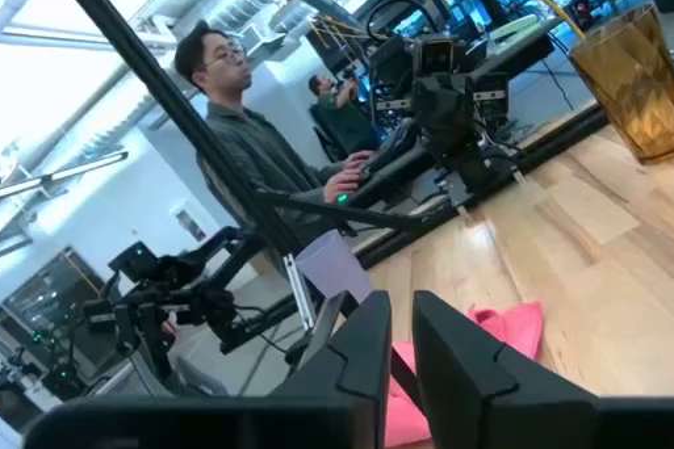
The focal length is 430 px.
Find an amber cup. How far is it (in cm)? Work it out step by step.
Location: (622, 61)
Endpoints: (607, 24), (673, 156)
Apparent span = √((673 − 607)² + (156 − 24)²) = 148 px
True span ≈ 16.3 cm
Depth = focal length × true span ÷ apparent span = 430 × 16.3 ÷ 148 = 47.4 cm
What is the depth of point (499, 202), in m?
0.681
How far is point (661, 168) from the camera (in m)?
0.471
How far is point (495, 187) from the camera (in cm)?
71.9
